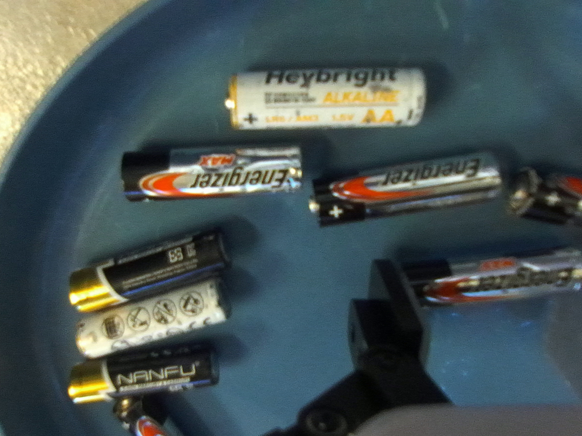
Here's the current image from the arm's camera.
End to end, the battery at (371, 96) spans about 5 centimeters.
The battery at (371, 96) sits 13 centimeters from the camera.
